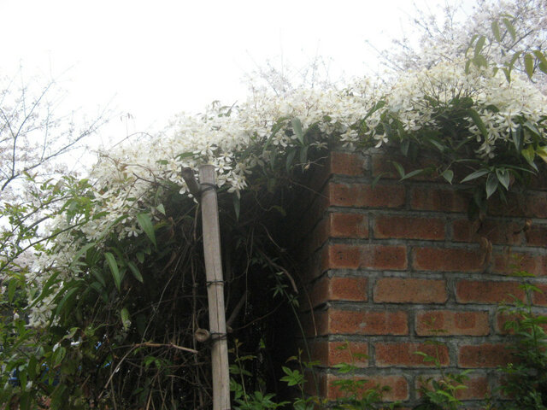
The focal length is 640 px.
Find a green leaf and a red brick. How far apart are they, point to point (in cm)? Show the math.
Green leaf: pixel (114, 269), depth ≈ 172.8 cm
Red brick: pixel (373, 383), depth ≈ 173.8 cm
Difference across the image ≈ 77.0 cm
Depth difference = 173.8 − 172.8 = 1.0 cm
Straight-line distance = √(difference across the image² + depth difference²) = √(77.0² + 1.0²) = 77.0 cm
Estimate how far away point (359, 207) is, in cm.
183.9
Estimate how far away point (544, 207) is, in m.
1.933
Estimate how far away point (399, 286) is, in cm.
181.0
